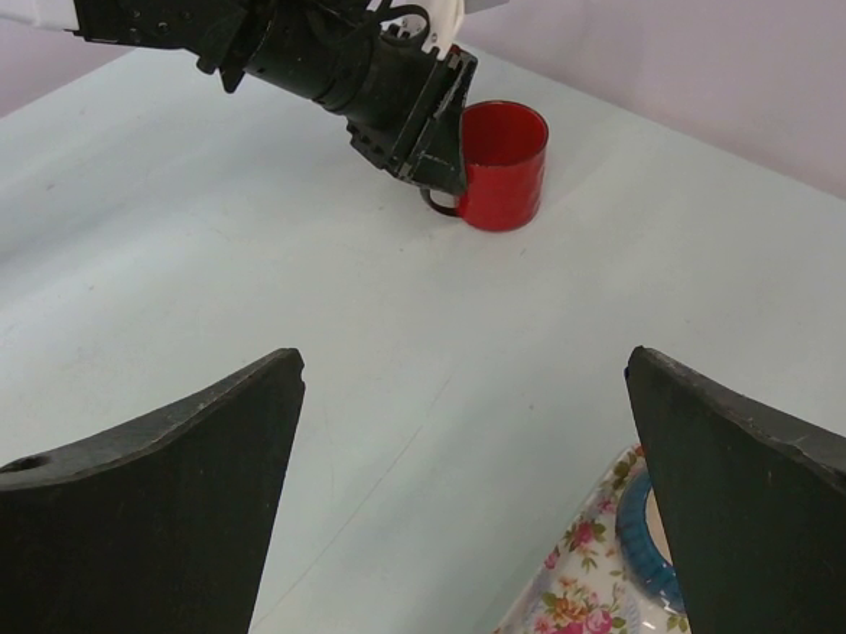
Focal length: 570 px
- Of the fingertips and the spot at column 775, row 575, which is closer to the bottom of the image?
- the spot at column 775, row 575
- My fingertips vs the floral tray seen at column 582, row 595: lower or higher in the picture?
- higher
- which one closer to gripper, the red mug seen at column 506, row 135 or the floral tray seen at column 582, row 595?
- the floral tray
